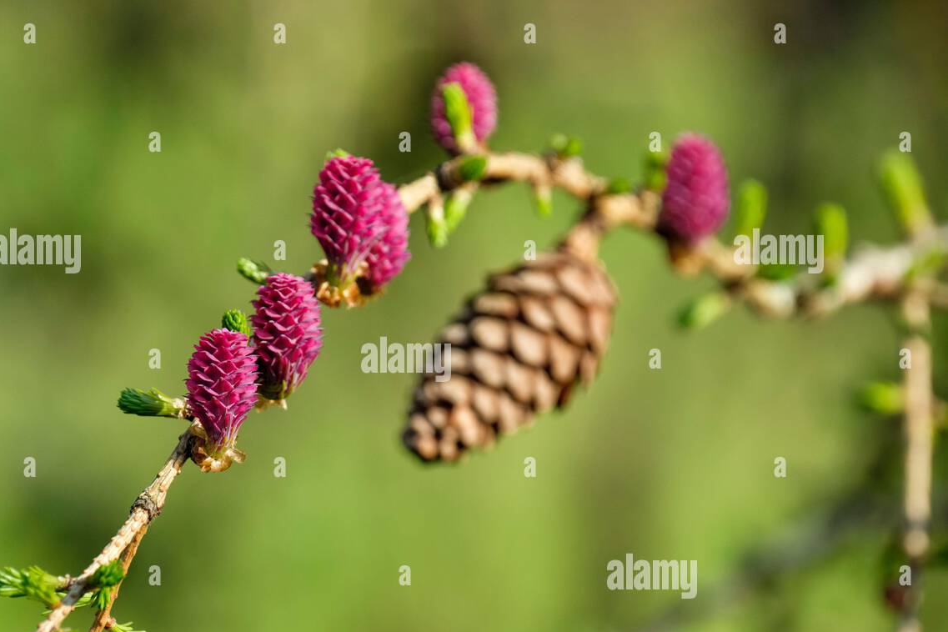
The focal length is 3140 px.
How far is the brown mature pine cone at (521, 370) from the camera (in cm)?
41.0
